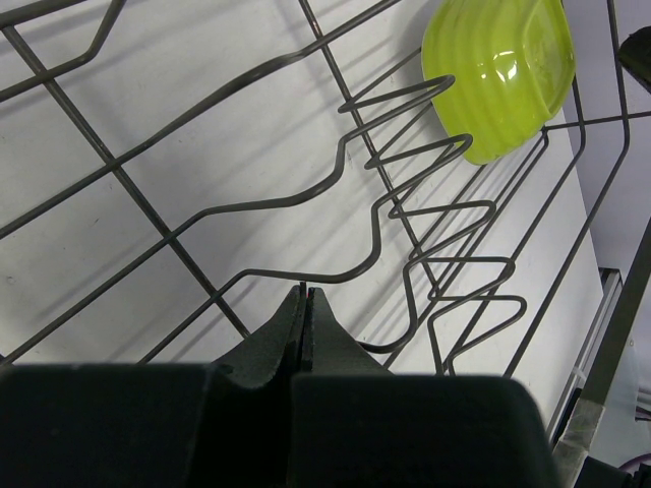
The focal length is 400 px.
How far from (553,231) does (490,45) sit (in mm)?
268

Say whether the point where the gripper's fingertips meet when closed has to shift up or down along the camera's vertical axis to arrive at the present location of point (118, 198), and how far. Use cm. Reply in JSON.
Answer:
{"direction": "up", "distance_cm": 3.6}

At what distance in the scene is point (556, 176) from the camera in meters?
0.41

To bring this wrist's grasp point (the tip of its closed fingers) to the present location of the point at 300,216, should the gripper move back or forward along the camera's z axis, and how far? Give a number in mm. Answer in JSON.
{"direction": "forward", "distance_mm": 59}

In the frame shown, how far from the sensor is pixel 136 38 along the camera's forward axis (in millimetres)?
153

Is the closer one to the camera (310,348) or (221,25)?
(310,348)

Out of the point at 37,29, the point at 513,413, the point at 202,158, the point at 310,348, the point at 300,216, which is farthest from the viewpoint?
the point at 300,216

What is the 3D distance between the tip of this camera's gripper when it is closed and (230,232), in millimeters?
56

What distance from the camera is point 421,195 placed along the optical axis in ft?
0.89

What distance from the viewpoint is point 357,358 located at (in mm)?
82

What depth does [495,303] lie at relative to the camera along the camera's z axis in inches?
13.60

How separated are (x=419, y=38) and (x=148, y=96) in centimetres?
18.4

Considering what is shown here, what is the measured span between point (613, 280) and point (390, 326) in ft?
1.58

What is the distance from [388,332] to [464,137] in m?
0.13

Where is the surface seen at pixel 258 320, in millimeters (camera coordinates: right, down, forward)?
(-32, 36, 196)

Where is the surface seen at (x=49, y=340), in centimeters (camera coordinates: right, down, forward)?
(-9.8, 3.3, 14.1)

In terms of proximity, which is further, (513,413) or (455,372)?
(455,372)

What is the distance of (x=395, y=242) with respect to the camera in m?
0.26

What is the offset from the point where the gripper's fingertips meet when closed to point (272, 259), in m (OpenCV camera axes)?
(-0.020, -0.011, 0.049)

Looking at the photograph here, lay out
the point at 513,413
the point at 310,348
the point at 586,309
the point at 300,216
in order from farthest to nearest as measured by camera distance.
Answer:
the point at 586,309, the point at 300,216, the point at 310,348, the point at 513,413

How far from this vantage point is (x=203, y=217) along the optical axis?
175 mm

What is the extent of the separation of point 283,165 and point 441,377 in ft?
0.58

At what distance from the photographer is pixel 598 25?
1.275ft

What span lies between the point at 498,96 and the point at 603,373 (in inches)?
6.04

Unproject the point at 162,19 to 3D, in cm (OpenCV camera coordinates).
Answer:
(-6.5, -9.1, 15.8)

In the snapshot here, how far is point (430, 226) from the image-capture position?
27.9 cm

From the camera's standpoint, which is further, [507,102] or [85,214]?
[507,102]
